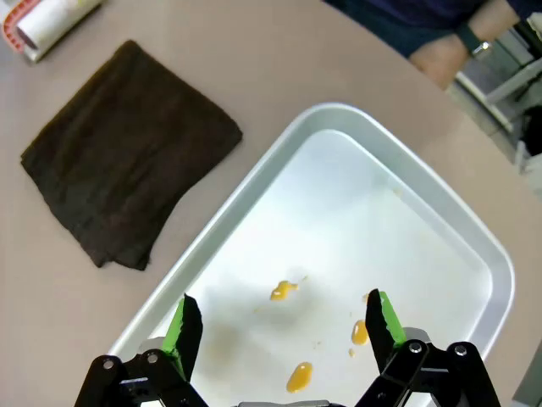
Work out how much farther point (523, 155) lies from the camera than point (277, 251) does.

about 779 mm

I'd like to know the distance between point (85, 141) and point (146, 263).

about 123 mm

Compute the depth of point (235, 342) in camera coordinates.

about 233 mm

